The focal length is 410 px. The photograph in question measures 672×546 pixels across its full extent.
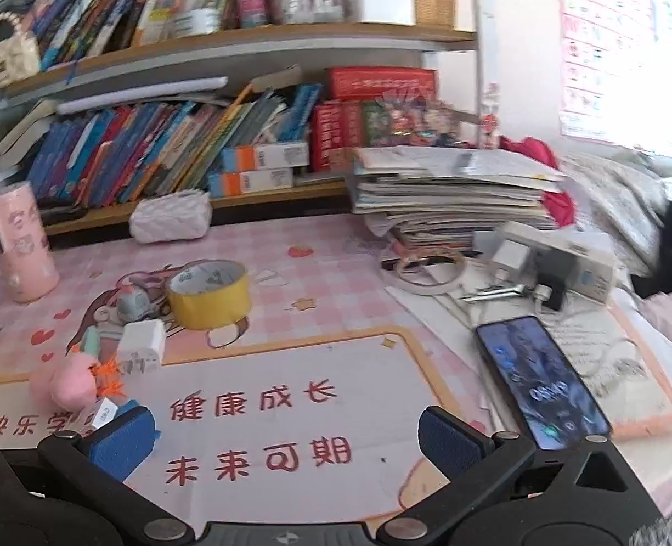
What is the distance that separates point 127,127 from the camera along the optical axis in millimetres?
647

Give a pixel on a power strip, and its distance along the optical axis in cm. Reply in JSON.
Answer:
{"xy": [552, 267], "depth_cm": 41.5}

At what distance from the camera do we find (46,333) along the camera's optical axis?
0.395 m

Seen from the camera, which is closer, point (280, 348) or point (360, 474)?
point (360, 474)

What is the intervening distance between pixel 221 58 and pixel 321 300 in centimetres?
60.2

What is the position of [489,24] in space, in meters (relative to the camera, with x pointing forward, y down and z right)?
(0.591, -0.441, 0.282)

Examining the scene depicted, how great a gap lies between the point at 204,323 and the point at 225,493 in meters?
0.201

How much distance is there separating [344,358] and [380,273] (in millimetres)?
161

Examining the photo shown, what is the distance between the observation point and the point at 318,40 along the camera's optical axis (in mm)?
668

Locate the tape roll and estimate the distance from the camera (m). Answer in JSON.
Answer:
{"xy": [209, 294], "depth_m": 0.394}

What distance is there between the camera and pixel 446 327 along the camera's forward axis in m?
0.406

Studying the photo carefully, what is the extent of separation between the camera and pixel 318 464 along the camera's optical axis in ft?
0.860

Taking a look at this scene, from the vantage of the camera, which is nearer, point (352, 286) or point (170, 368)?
point (170, 368)

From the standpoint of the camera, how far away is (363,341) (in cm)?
38.8

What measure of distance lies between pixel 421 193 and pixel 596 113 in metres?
0.944

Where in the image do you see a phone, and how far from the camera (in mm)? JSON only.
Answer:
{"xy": [541, 382], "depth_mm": 307}

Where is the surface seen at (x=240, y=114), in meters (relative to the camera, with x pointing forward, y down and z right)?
(0.684, -0.288, -0.163)

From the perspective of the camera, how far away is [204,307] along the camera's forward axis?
1.303ft

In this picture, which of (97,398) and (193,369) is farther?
(193,369)

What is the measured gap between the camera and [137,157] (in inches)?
26.40
